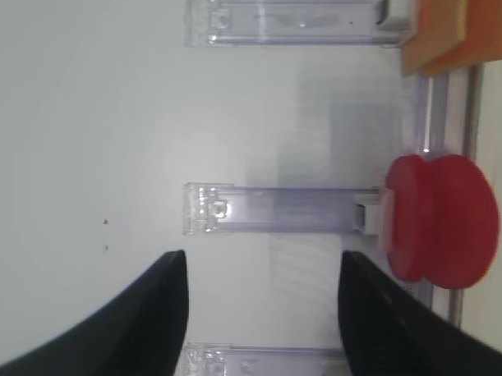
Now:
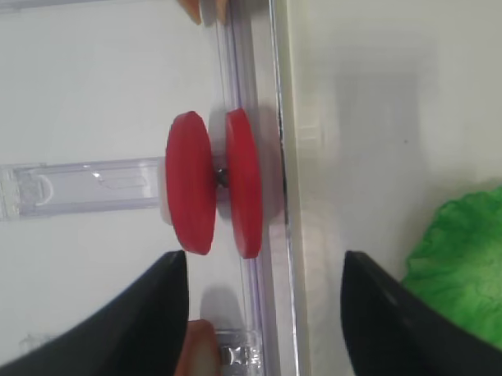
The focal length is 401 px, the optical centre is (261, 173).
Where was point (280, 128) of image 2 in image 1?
hidden
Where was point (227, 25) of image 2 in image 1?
[419, 79]
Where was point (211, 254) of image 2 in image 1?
hidden
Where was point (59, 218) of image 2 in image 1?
[237, 236]
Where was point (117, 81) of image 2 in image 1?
[310, 118]
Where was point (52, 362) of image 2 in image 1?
on the gripper
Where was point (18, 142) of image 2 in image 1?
[211, 163]
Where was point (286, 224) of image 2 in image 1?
hidden
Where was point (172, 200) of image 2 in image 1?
[422, 238]
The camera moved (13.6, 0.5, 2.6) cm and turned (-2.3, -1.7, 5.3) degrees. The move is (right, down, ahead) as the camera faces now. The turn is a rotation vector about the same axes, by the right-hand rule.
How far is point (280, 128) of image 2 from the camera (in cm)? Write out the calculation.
Match in image 1: hidden, so can't triangulate
Depth by eye ~ 26.1 cm
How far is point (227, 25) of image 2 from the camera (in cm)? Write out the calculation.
Match in image 1: (419, 79)
Lens distortion: small
With the camera's turn undone = (419, 79) rotated by (2.3, 1.7, -5.3) degrees = (424, 45)
Disparity in x = 424 - 227 = 197 px
Pixels from centre = 424 - 261 = 163 px
Depth = (focal length * move right - pixels from centre * move ahead) / disparity = (401 * 13.6 - 163 * 2.6) / 197 = (5453.6 - 423.8) / 197 = 5029.8 / 197 = 25.5 cm
